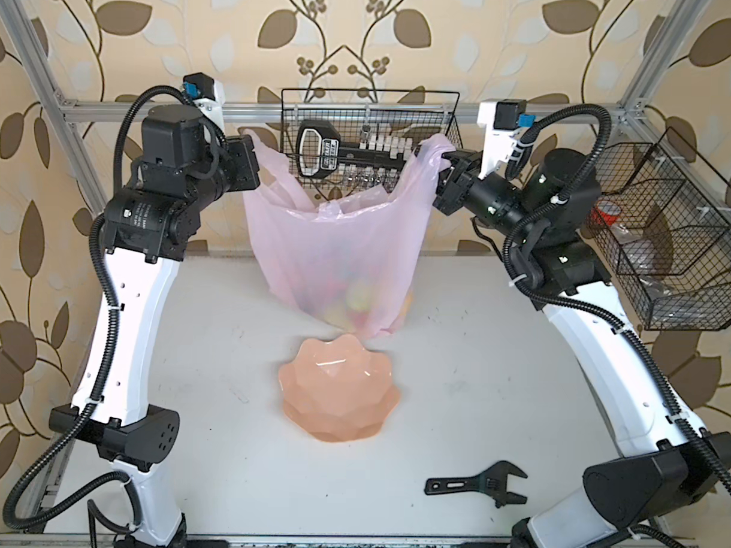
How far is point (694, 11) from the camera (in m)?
0.765
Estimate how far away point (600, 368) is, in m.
0.471
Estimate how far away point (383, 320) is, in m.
0.793
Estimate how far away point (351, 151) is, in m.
0.852
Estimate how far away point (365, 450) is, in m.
0.868
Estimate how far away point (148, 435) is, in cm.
48.2
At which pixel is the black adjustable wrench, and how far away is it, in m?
(494, 479), 0.837 m
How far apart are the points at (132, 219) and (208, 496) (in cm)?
68.1
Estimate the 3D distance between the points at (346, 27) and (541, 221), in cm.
55.2
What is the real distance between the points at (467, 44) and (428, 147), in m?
0.399
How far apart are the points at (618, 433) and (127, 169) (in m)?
1.066
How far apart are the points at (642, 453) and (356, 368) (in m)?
0.589
